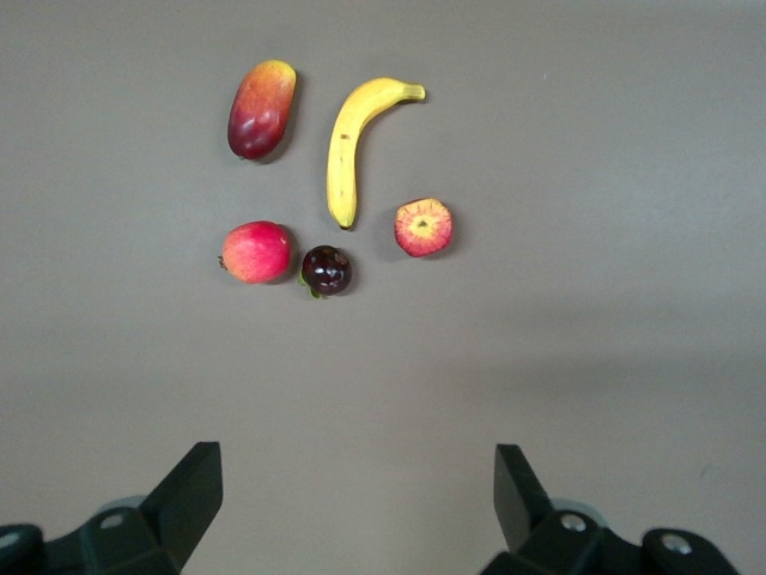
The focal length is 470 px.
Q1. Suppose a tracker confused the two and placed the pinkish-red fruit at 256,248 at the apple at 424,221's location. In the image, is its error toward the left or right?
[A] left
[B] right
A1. B

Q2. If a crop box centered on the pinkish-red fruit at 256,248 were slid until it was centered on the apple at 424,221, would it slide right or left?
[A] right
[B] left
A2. A

